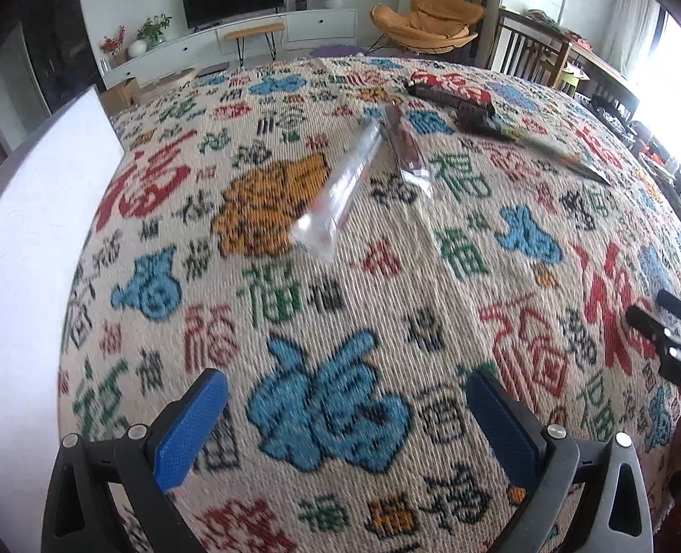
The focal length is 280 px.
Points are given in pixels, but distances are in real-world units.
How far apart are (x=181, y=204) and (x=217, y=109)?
0.159m

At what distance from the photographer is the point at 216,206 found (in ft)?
0.585

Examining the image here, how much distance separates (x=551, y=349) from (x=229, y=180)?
24.4 centimetres

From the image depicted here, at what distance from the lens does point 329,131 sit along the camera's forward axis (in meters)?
0.222

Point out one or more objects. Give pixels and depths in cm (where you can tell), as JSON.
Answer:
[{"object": "white board", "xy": [30, 268]}, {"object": "coarse woven cloth", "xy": [332, 410], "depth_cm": 11.7}, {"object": "clear packet", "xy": [341, 199]}]

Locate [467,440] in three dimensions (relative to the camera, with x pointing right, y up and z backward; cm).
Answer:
(5.9, -7.6, -10.7)

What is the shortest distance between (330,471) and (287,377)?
0.159 ft

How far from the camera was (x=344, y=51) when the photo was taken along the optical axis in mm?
1713

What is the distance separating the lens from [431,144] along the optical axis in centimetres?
21.4

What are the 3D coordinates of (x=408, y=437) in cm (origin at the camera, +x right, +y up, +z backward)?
(3.1, -7.2, -10.9)

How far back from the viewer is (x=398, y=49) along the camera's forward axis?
1.613 m

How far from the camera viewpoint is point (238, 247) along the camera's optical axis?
0.162 meters

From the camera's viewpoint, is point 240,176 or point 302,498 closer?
point 302,498

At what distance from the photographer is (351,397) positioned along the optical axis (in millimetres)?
120

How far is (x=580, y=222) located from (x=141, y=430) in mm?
314

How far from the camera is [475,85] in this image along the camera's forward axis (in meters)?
0.314

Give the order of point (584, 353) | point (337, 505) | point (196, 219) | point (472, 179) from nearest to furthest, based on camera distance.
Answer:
point (337, 505) < point (584, 353) < point (196, 219) < point (472, 179)

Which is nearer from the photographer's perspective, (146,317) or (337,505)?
(337,505)
